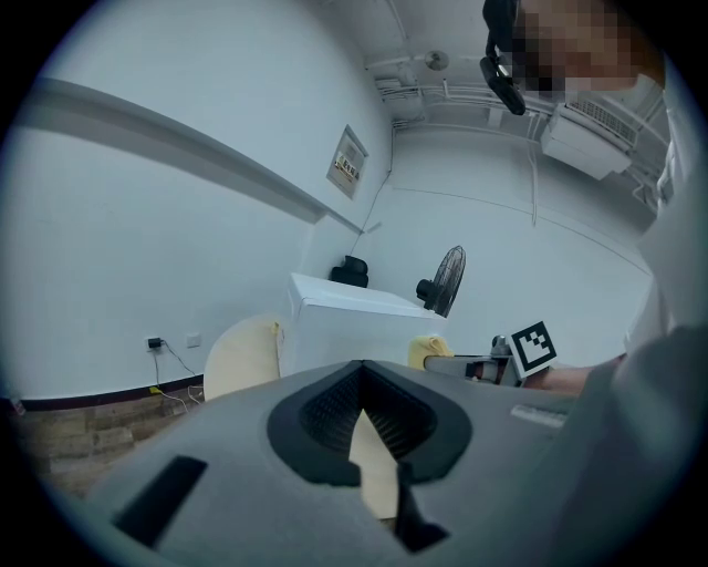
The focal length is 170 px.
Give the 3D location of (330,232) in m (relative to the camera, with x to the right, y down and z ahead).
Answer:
(-0.260, -0.444, 1.492)

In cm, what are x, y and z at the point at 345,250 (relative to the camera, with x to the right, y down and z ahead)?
(-13.5, -31.2, 175.1)

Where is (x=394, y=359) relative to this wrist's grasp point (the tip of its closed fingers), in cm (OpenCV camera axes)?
(8.6, 15.5, 29.9)

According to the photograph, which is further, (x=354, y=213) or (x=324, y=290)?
(x=354, y=213)

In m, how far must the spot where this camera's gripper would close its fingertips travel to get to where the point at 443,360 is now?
0.181

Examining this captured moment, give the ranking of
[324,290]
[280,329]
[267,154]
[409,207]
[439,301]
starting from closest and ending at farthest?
1. [324,290]
2. [280,329]
3. [267,154]
4. [439,301]
5. [409,207]

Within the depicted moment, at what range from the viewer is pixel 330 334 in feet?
0.991

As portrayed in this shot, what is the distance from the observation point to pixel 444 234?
160.2cm

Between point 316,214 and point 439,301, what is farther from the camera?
point 316,214

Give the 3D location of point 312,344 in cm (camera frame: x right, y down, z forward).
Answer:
(-8.4, 11.9, 28.9)

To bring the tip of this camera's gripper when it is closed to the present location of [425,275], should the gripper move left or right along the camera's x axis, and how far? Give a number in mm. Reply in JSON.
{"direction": "right", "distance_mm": 691}

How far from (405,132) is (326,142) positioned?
146.9 centimetres

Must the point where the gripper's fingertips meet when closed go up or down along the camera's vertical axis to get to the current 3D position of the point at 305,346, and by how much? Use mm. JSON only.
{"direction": "down", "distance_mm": 67}

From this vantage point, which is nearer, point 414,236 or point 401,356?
point 401,356

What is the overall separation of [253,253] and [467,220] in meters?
1.943

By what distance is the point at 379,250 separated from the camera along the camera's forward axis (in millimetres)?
1896

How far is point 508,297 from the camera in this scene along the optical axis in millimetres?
1301

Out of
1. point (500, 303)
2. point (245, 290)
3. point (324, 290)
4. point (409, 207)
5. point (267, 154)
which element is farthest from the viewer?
point (409, 207)

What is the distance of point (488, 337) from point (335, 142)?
2.227m

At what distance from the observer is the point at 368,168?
1.579m

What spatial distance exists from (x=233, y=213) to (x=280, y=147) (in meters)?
0.470

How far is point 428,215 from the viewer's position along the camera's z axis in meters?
1.675

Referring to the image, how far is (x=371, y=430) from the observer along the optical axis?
297 millimetres

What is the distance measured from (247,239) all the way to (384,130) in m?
1.910

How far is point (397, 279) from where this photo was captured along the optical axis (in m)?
1.799

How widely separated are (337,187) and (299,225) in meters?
0.465

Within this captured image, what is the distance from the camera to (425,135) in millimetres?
1643
